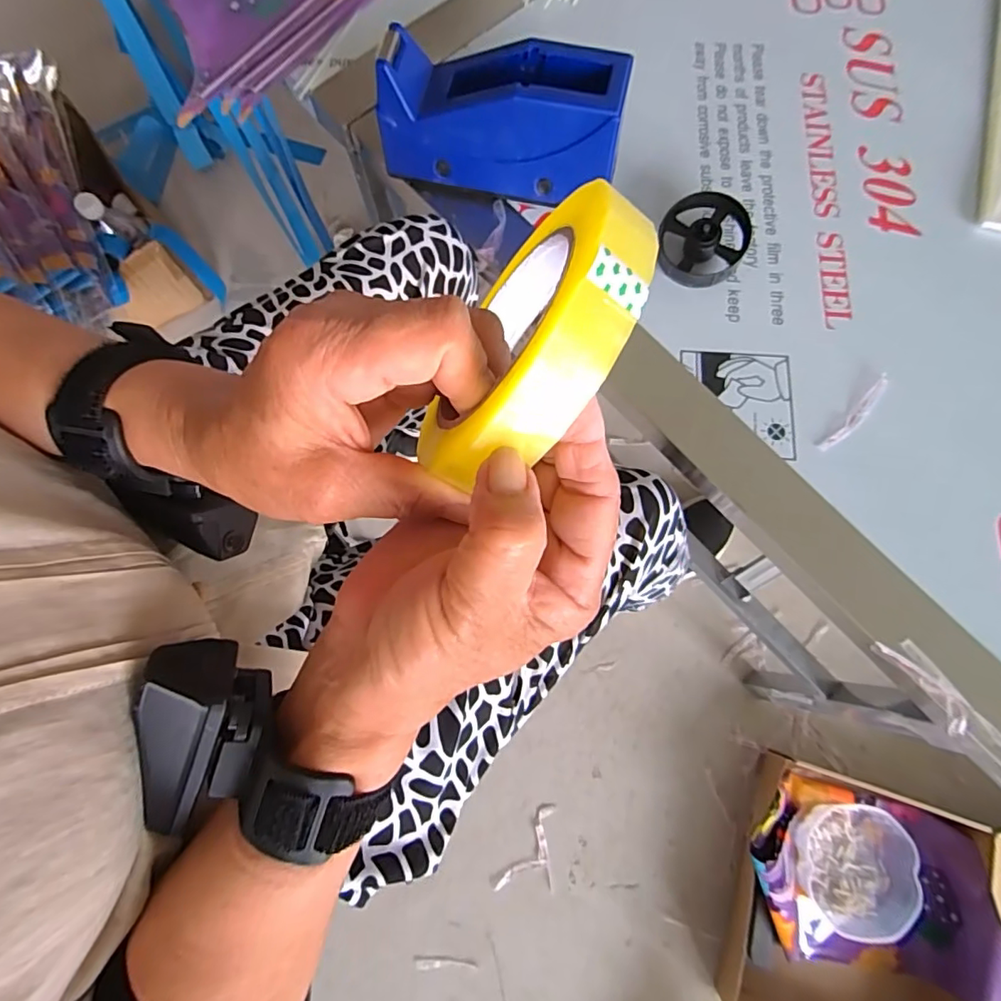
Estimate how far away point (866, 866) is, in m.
0.70
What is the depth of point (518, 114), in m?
0.42
